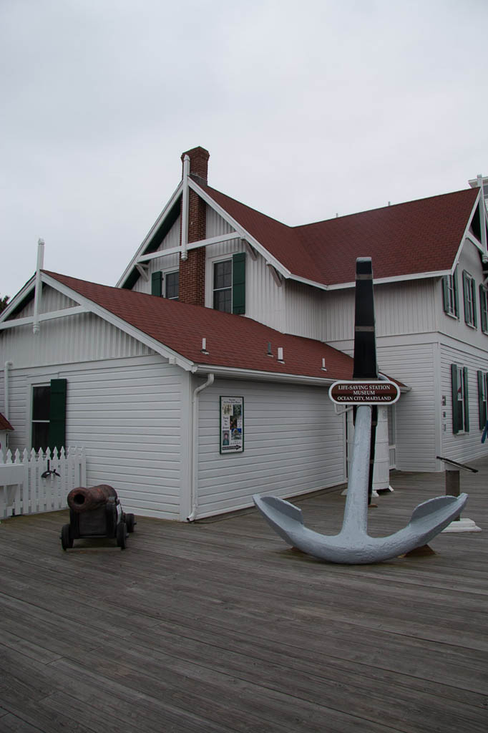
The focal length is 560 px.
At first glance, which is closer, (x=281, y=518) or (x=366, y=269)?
(x=281, y=518)

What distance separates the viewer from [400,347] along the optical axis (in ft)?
53.6

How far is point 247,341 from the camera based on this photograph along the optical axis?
40.0 feet

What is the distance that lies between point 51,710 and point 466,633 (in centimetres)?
318

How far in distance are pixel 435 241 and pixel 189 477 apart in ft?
37.2

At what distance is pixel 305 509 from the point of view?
10352 millimetres

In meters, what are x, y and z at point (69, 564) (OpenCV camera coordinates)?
(-2.10, 2.37, 6.67)

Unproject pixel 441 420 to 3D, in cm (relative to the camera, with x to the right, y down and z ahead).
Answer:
(563, 154, 1584)

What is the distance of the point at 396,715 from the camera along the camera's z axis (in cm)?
325

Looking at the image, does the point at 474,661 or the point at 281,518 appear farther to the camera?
the point at 281,518

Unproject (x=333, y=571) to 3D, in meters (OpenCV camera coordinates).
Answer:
(1.02, 2.33, 6.33)

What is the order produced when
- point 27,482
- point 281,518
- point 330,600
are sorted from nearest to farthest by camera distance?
point 330,600 < point 281,518 < point 27,482

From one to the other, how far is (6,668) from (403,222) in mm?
17437

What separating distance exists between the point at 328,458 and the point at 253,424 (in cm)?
348

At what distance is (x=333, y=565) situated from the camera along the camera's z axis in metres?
6.58

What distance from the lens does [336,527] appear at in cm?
865

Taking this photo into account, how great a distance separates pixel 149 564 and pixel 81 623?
189 centimetres

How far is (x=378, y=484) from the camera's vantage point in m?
12.2

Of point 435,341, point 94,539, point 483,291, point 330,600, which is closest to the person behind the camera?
point 330,600

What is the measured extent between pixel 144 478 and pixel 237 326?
16.5 feet

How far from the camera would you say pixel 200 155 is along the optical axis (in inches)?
699

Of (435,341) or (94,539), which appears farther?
(435,341)

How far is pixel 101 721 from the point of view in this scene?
10.6 feet
